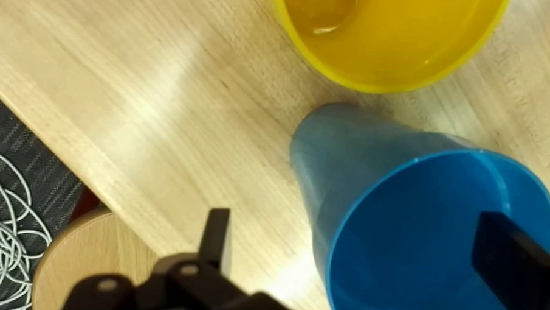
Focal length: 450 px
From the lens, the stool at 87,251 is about 63.6 centimeters away.
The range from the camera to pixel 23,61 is 26.5 centimeters.
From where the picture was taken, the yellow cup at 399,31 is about 20.9 centimeters away.
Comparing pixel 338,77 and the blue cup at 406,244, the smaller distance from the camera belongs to pixel 338,77.
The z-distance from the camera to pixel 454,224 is 18.7 centimeters.
